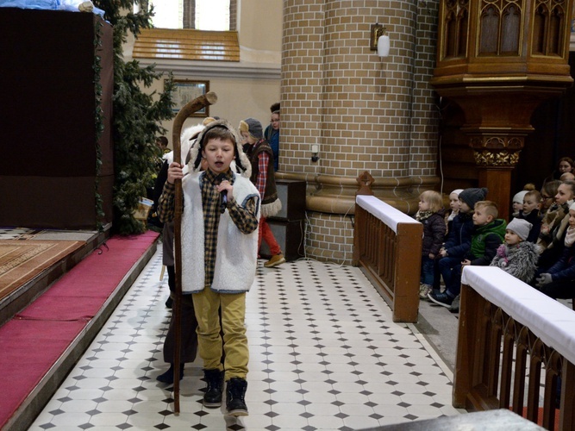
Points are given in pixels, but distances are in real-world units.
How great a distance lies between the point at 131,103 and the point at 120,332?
3856 millimetres

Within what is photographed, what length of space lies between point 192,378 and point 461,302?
71.9 inches

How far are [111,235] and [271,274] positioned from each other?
2295 millimetres

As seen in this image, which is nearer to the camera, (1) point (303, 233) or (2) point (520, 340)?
(2) point (520, 340)

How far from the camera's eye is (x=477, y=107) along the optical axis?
8433mm

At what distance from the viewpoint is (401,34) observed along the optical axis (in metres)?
8.99

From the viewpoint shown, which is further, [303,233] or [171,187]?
[303,233]

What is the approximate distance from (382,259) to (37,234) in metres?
3.63

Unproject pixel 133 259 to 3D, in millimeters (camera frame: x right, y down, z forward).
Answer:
(-1669, 471, 7950)

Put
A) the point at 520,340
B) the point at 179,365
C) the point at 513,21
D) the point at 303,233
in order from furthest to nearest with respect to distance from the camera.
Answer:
the point at 303,233 → the point at 513,21 → the point at 179,365 → the point at 520,340

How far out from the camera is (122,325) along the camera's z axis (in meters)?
6.09

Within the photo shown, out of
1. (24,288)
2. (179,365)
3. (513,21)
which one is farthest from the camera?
(513,21)

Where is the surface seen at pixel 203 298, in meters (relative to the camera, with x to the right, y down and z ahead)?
(-0.49, 0.49, 4.30)

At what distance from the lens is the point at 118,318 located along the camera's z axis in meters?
6.30

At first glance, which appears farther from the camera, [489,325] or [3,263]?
[3,263]

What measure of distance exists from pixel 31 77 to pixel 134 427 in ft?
16.2

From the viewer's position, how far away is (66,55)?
25.7 ft

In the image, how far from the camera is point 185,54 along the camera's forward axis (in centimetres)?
1334

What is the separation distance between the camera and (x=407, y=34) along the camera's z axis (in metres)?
9.06

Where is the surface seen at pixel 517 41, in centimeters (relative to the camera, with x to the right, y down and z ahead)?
(247, -186, 792)

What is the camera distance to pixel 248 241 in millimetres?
4213

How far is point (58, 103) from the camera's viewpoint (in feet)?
25.8

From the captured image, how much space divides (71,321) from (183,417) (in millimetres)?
1606
